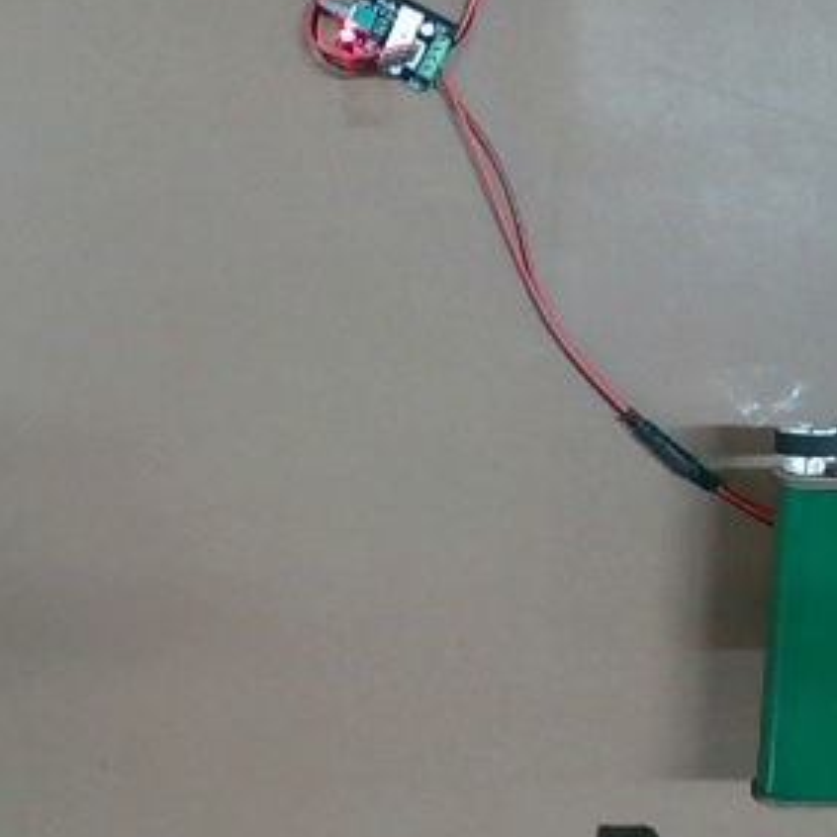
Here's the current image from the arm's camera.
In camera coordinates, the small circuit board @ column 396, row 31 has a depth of 21.2 inches.
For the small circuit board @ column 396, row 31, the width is 1.4 inches.
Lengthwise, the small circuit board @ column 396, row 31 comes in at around 2.1 inches.
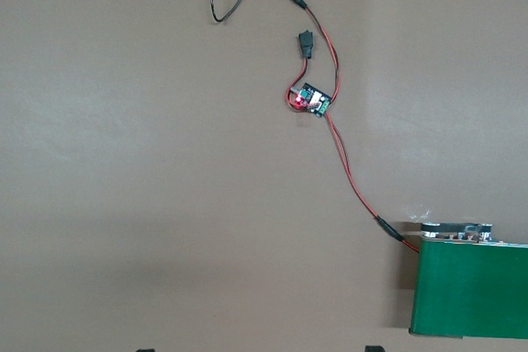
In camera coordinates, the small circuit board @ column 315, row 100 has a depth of 21.7 inches.
